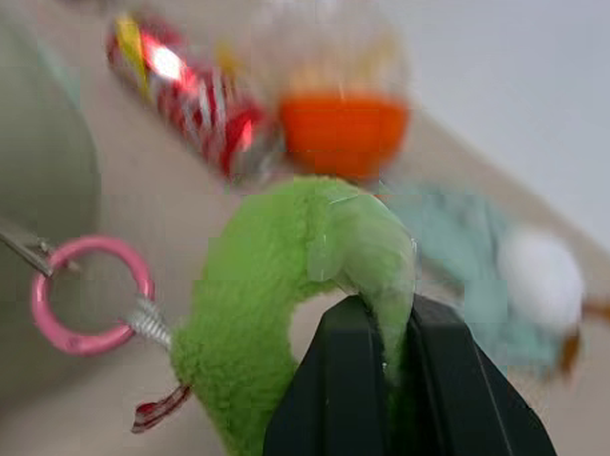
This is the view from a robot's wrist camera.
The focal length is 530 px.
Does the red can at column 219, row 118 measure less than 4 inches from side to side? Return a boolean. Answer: True
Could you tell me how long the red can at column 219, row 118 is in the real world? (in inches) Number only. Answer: 6.0
